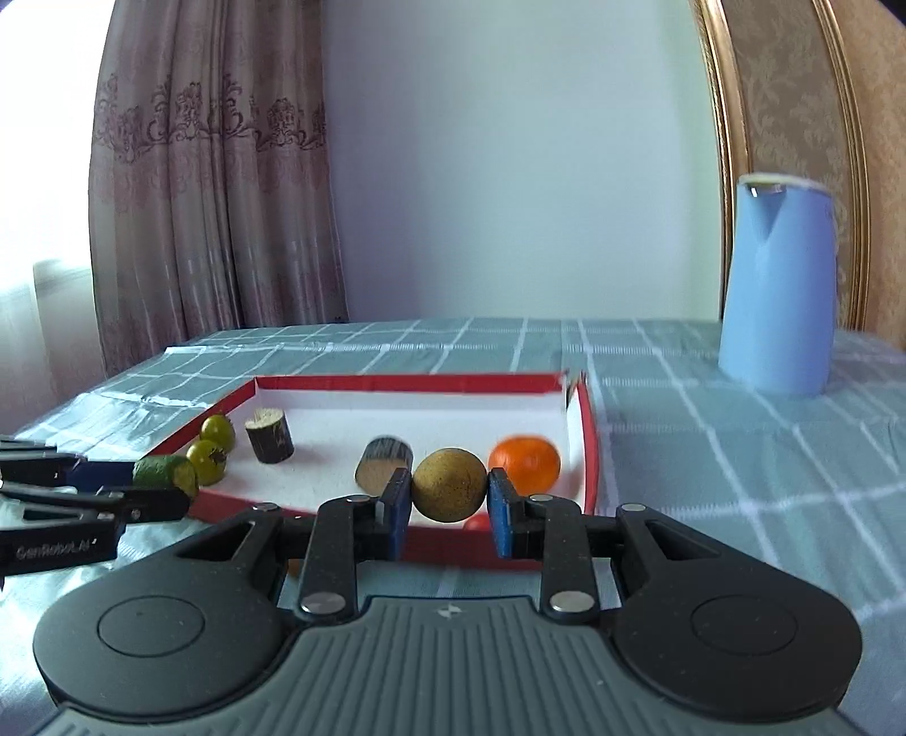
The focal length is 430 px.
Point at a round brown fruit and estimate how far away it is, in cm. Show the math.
Pixel: (449, 484)
Opposite edges: (449, 448), (449, 523)
Span in the image = 523 − 448 = 75 px
Actual span ≈ 2.4 cm
Depth = focal length × actual span / span in the image = 430 × 2.4 / 75 = 13.8 cm
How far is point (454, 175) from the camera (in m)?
1.156
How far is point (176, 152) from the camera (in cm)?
81.1
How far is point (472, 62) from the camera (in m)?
0.996
